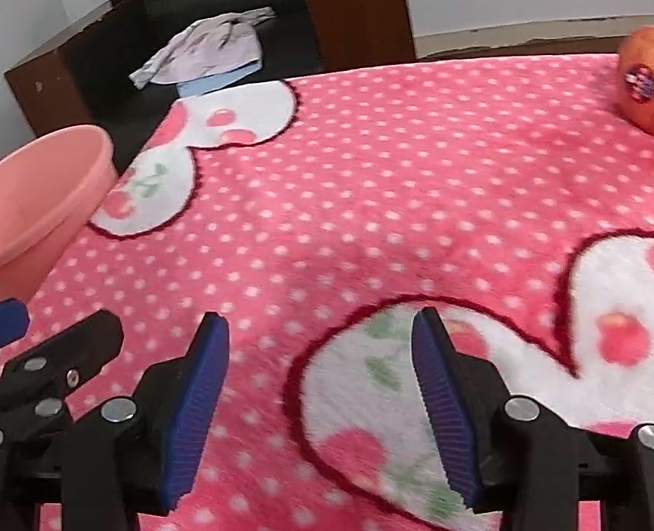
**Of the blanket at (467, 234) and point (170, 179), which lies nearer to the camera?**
the blanket at (467, 234)

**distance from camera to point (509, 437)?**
7.7 cm

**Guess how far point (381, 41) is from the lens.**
78.3 cm

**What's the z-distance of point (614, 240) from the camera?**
21.9 cm

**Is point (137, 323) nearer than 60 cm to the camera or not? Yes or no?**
yes

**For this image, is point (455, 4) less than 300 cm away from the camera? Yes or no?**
yes

